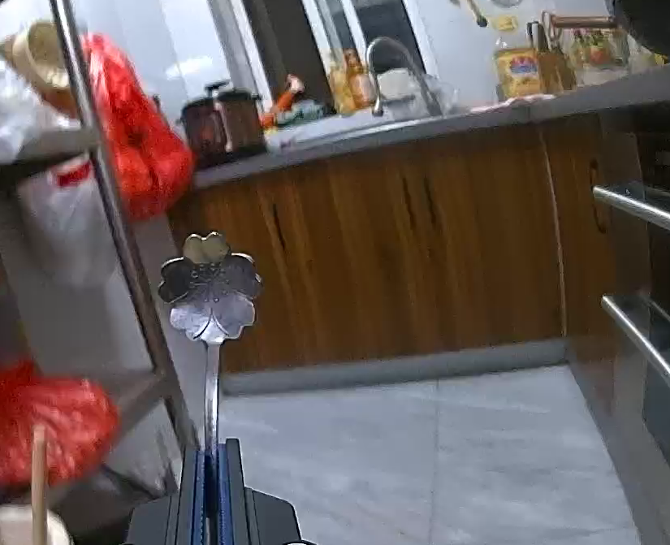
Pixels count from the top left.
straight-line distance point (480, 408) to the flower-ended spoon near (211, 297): 136 centimetres.
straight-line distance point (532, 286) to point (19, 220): 138 centimetres.
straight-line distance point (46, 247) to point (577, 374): 141 centimetres.
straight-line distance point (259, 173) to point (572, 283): 97 centimetres.
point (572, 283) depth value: 129 centimetres.
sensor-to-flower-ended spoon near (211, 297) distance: 13 centimetres.
